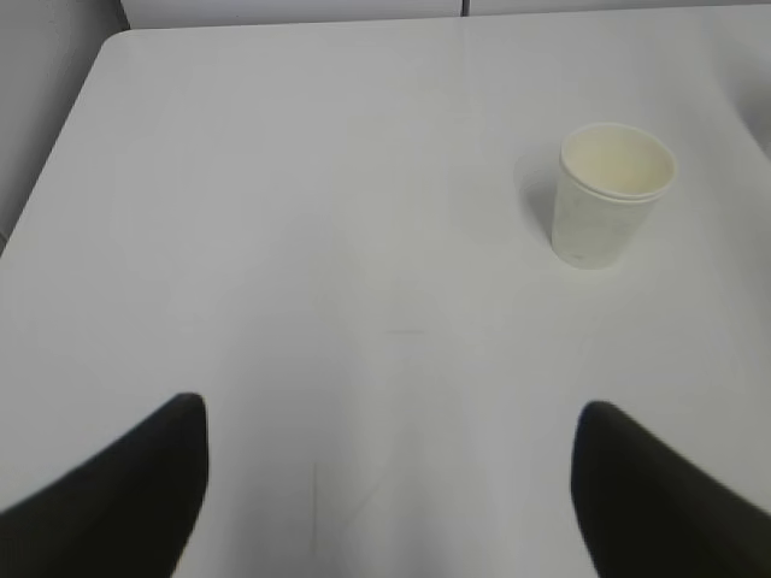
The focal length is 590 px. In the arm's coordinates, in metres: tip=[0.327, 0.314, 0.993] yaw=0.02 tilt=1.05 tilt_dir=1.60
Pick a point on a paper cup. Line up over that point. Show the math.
Paper cup: at (610, 195)
Going straight down, the gripper lands: below the image
Offset right in the image ≈ 0.131 m
Offset up in the image ≈ 0.212 m
Image right, in the arm's axes = (cos(yaw), sin(yaw)) = (cos(0.02), sin(0.02)) = (1.000, 0.020)
Image up, in the arm's axes = (-sin(yaw), cos(yaw)) = (-0.020, 1.000)
Move = offset right × image right + offset up × image up = 0.131 × (1.000, 0.020) + 0.212 × (-0.020, 1.000) = (0.127, 0.215) m
New position = tip + move = (0.327, 0.314) + (0.127, 0.215) = (0.454, 0.529) m
Length of the move = √(0.127² + 0.215²) = 0.250 m
Lined up before the move (within 0.02 m)? 0.250 ≥ 0.02, so no
